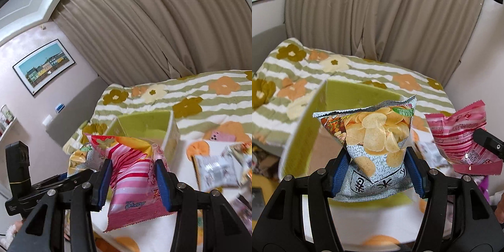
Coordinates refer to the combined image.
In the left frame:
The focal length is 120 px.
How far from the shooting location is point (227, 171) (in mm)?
184

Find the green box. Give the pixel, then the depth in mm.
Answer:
(144,126), 459 mm

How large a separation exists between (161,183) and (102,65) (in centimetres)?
172.1

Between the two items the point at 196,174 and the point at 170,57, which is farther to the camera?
the point at 170,57

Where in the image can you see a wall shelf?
[3,139]

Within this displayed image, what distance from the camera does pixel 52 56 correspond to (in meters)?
1.16

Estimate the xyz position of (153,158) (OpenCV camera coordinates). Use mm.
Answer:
(27, 32, 115)

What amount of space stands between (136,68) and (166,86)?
54.4cm

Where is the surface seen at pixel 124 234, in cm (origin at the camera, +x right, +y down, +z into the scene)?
(-0.9, 31.1, 23.9)

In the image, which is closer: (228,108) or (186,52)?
(228,108)

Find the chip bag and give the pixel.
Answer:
(80,161)

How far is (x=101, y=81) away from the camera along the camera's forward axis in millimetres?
1623

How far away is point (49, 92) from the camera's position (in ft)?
3.83

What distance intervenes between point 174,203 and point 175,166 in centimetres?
30.4

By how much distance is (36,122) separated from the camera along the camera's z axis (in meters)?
1.04

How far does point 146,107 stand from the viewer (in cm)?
101.7

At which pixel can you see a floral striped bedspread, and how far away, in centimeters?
[220,104], 57.4 centimeters

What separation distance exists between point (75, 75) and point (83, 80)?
128 mm

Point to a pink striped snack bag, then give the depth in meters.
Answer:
[132,174], 0.104 meters

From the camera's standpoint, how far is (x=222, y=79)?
68.9cm

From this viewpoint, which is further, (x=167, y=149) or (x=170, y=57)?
(x=170, y=57)

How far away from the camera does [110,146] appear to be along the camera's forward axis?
129 millimetres
